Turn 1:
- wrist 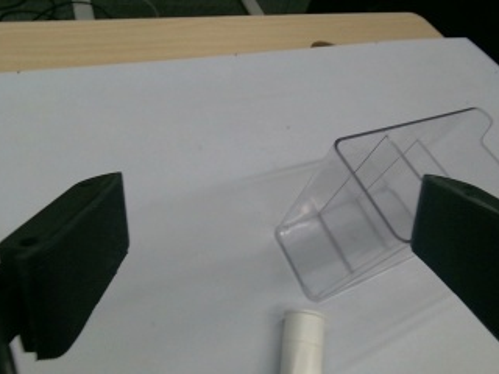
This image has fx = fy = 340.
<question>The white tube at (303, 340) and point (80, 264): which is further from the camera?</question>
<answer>white tube at (303, 340)</answer>
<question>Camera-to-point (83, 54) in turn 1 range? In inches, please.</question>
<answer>12.9</answer>
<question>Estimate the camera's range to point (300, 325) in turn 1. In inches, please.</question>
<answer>8.0</answer>
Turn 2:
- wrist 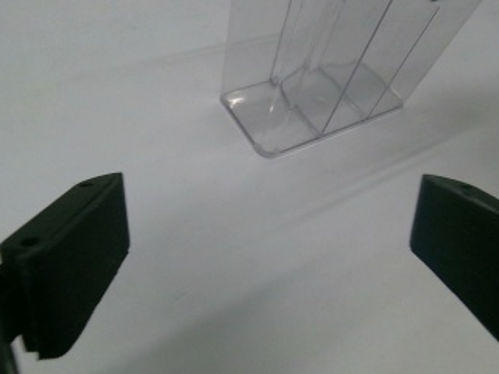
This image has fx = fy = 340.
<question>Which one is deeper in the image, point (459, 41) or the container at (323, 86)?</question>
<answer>point (459, 41)</answer>
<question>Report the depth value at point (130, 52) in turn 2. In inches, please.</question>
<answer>9.2</answer>
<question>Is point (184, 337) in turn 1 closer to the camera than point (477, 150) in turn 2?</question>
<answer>yes</answer>
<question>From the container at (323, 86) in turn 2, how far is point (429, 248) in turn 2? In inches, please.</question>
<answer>4.0</answer>
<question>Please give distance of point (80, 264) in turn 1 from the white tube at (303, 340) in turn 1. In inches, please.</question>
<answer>6.5</answer>
